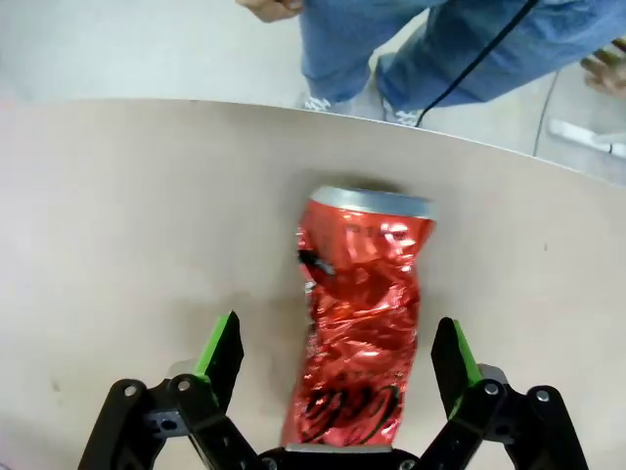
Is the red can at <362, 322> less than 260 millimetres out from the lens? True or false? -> true
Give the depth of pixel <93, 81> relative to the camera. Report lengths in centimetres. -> 82.2 centimetres
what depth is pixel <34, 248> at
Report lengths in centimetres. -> 12.2 centimetres
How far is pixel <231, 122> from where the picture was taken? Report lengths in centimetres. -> 13.2 centimetres
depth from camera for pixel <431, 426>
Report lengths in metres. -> 0.164 metres
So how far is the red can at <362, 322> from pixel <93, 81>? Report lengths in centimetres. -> 106.1 centimetres
